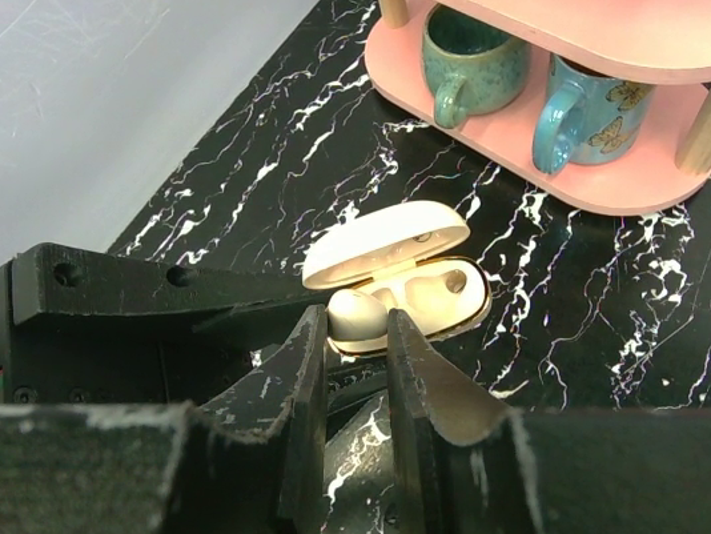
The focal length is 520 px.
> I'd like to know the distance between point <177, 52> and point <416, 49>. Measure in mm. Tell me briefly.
About 283 mm, straight-line.
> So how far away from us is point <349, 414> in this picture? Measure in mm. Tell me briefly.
Roughly 190 mm.
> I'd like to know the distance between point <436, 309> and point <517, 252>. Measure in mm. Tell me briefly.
approx 352 mm
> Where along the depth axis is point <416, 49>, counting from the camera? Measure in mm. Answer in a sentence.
The camera is 583 mm from point <416, 49>.
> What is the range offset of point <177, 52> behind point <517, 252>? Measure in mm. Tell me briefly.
128 mm.
